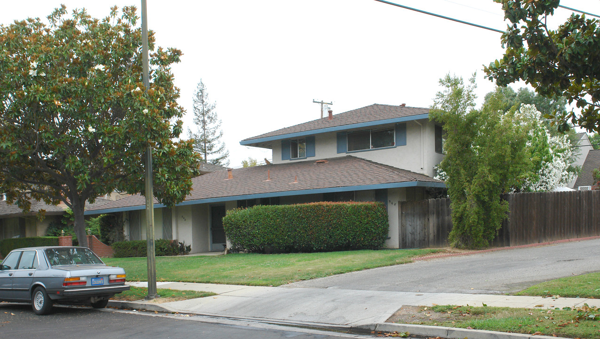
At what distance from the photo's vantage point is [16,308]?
12305 millimetres

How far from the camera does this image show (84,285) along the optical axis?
1080 cm

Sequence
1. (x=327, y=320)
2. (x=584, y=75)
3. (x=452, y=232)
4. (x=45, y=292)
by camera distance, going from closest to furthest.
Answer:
(x=584, y=75) < (x=327, y=320) < (x=45, y=292) < (x=452, y=232)

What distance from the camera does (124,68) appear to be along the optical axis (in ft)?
49.6

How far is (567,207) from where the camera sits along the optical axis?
20.9m

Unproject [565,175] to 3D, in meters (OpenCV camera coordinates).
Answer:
(15.23, 0.34, 29.17)

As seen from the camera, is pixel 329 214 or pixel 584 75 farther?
pixel 329 214

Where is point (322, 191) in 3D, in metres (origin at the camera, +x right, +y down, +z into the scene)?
(0.92, 0.91, 20.80)

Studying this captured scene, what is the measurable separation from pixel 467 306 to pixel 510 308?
68cm

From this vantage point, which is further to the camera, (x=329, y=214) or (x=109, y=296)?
(x=329, y=214)

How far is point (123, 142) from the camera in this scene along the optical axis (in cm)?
1303

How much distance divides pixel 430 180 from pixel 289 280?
931 cm

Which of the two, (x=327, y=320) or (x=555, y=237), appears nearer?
(x=327, y=320)

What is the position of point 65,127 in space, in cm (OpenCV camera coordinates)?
(-662, -119, 1432)

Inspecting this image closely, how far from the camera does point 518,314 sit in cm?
774

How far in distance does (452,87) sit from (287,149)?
11239 millimetres

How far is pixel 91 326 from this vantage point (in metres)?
9.40

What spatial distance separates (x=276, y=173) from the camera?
25.0 m

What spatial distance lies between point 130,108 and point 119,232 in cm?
1760

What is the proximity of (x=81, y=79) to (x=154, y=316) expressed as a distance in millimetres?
6739

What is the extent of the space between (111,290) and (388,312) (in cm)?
618

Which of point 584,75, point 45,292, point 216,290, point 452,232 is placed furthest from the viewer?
point 452,232

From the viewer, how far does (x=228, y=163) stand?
229 feet
